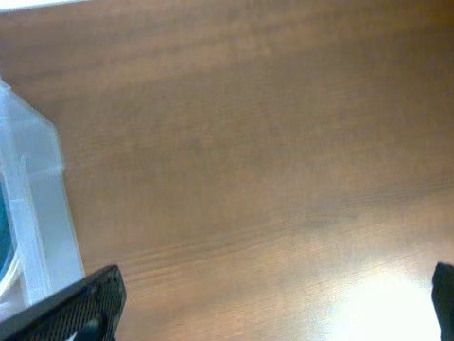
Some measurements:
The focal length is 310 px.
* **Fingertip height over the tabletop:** 33.0 cm
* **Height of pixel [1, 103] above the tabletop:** 12.9 cm
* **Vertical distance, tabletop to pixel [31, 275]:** 12.1 cm
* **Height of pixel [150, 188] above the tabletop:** 0.0 cm
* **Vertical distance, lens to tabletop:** 42.9 cm
